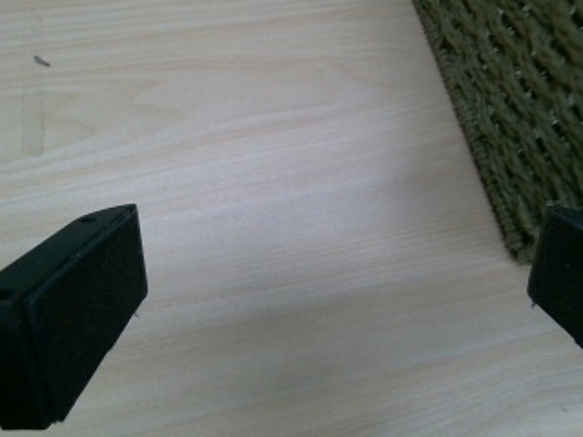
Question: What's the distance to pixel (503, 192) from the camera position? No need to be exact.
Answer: 16 cm

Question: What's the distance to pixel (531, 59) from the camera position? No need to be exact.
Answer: 14 cm

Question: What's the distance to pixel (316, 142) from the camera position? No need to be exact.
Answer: 19 cm

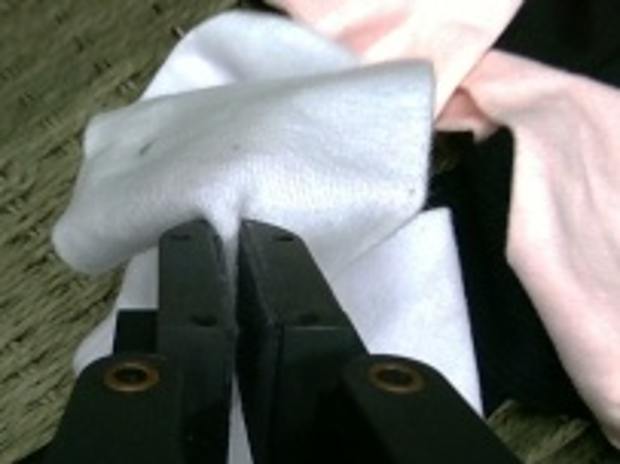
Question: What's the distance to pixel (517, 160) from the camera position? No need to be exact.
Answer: 20 cm

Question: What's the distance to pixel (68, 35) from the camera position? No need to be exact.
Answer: 21 cm

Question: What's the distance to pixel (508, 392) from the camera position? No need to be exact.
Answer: 21 cm

